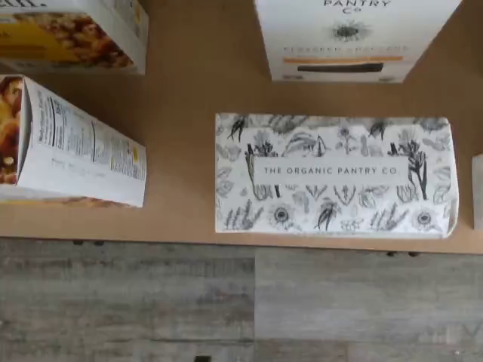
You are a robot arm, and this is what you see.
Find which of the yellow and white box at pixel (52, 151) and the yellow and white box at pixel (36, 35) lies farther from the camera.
yellow and white box at pixel (36, 35)
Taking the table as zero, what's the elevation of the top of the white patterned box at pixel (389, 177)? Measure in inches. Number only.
7.6
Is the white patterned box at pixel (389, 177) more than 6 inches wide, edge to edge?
no
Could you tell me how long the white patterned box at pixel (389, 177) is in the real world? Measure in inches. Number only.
4.7
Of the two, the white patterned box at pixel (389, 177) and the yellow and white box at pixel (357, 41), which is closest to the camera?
white patterned box
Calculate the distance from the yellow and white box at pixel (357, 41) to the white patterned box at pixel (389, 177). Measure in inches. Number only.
5.6
